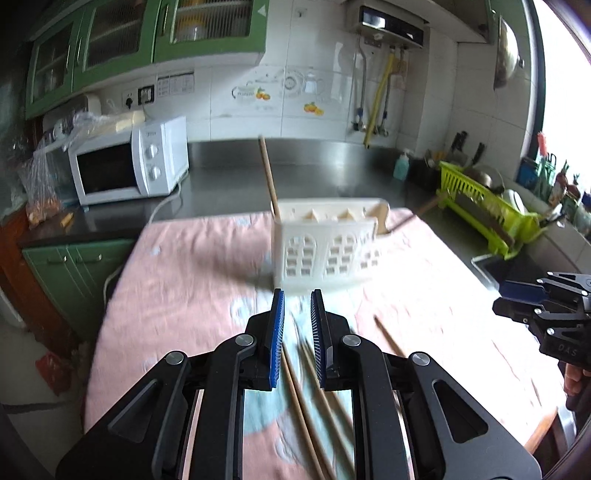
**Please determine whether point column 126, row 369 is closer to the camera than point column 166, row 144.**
yes

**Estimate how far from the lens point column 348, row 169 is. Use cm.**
about 105.8 centimeters

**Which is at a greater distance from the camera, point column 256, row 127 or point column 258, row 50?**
point column 256, row 127

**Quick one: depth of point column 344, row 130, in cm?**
about 103.7 centimeters

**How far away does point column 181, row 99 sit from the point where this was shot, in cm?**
about 77.1 centimeters

